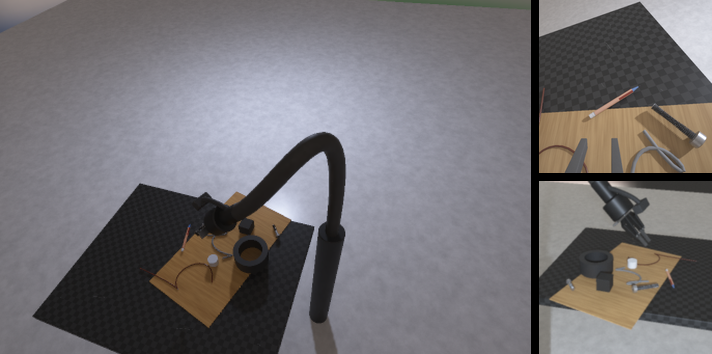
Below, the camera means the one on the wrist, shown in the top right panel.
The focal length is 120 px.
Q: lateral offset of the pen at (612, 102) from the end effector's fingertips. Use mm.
12 mm to the right.
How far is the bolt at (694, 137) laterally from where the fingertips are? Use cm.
12.5 cm to the right.
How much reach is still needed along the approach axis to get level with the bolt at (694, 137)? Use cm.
6.2 cm.
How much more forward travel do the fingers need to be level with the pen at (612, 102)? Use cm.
12.7 cm.
